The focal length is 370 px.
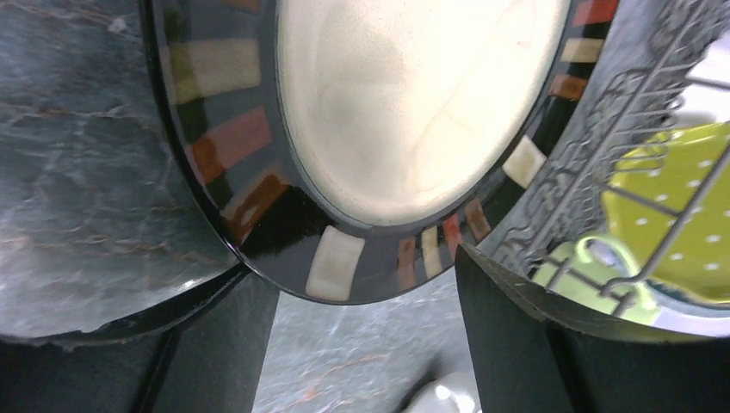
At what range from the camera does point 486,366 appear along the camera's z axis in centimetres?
11.0

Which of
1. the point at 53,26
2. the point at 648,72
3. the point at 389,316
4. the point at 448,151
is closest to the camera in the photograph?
the point at 53,26

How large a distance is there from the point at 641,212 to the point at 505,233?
0.725ft

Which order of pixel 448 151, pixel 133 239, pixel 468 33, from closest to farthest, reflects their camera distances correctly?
pixel 133 239 < pixel 468 33 < pixel 448 151

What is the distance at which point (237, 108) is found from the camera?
96mm

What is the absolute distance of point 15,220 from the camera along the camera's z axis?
0.296 feet

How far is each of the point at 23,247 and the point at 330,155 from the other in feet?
0.290

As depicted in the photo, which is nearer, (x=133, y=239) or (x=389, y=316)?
(x=133, y=239)

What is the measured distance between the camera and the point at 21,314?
10.1cm

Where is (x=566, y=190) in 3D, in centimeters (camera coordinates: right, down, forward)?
(18.7, -1.6, 35.4)

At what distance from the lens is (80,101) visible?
0.088m

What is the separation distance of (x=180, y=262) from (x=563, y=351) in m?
0.116

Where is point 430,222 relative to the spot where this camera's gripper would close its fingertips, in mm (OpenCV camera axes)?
(32, -11, 39)

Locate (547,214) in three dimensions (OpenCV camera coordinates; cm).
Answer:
(16.9, 0.7, 35.4)

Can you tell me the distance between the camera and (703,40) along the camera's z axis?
42.3 centimetres

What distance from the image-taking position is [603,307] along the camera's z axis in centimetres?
34.9

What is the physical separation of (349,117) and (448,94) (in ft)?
0.173

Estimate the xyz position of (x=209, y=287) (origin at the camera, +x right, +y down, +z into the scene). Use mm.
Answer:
(-43, 21, 99)

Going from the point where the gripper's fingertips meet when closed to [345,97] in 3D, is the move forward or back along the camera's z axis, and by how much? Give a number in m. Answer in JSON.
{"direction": "back", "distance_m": 0.024}

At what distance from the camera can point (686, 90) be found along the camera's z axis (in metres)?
0.422

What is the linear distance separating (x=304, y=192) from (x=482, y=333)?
0.242 ft

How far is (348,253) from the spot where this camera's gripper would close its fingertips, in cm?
0.8

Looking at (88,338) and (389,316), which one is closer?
(88,338)

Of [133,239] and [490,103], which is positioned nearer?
[133,239]

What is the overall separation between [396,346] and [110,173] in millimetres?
225

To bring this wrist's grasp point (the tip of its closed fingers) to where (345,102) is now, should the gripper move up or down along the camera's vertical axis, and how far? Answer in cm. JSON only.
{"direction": "up", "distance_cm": 5.4}

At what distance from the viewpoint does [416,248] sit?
0.605 ft
